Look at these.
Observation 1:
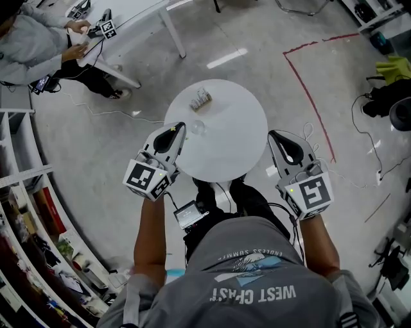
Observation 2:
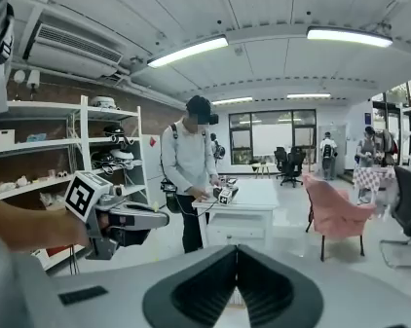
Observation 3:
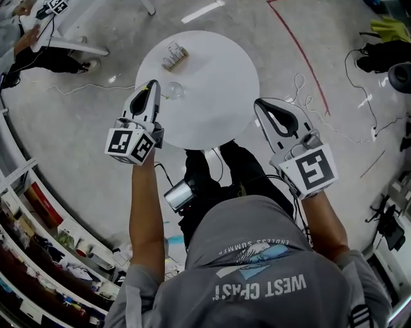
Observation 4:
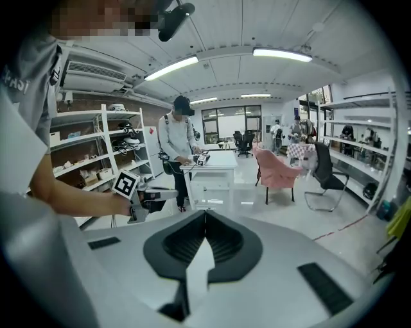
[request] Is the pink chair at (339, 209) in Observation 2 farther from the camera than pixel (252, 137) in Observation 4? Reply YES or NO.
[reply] NO
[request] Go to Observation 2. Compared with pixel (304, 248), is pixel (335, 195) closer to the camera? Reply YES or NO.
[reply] YES
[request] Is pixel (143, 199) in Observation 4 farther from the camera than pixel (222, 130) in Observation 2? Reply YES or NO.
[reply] NO
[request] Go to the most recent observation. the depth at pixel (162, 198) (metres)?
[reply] 0.26 m
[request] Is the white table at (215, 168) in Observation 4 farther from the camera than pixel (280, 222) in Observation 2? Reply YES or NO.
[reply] NO
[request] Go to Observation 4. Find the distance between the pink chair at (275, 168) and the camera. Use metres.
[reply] 1.09 m
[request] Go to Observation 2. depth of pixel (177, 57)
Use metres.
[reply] 1.77 m
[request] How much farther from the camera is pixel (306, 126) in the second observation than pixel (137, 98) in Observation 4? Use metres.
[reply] 1.77 m
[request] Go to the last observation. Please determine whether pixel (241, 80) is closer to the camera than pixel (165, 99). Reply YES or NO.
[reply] YES
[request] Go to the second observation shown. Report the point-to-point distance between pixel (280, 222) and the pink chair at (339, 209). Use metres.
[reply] 1.04 m
